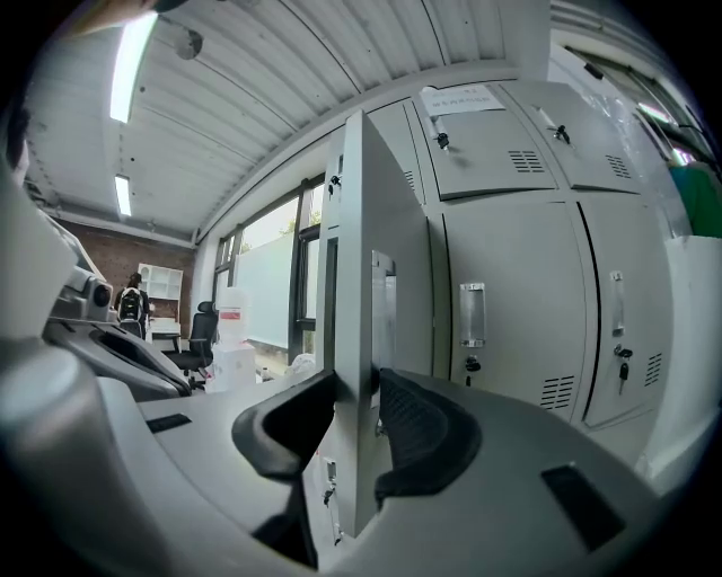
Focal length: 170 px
<question>How far from the camera would you say pixel (x=467, y=346) is? I need it in centimeters. Answer in JSON.</question>
<answer>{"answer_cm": 25.5}</answer>
<question>Need depth of pixel (x=331, y=240) from the camera. I need it in centimeters. Answer in JSON.</question>
<answer>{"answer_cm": 45.6}</answer>
<question>distance from camera to pixel (x=200, y=275)? I need it in centimeters. Answer in JSON.</question>
<answer>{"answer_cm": 269.7}</answer>
<question>What is the depth value of pixel (x=252, y=387)? I need it in centimeters. Answer in JSON.</question>
<answer>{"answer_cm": 122.5}</answer>
<question>What's the range from the camera to pixel (x=367, y=237)? I need it in centimeters. Answer in JSON.</question>
<answer>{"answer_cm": 10.7}</answer>
